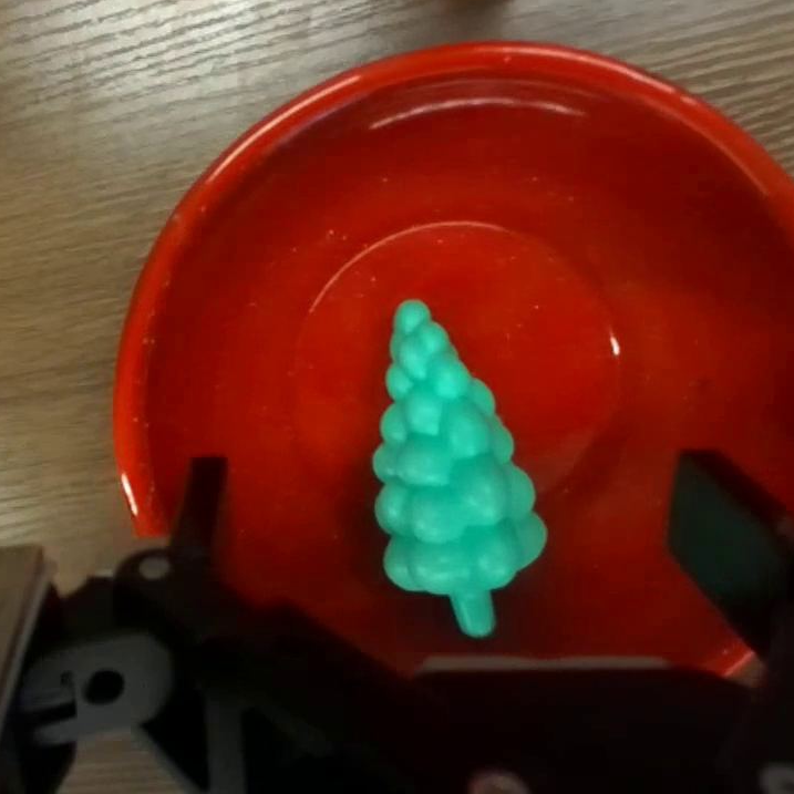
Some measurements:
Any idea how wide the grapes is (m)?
0.037 meters
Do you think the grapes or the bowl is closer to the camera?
the bowl
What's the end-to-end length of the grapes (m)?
0.093 meters
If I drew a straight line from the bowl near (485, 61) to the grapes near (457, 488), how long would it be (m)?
0.103 meters
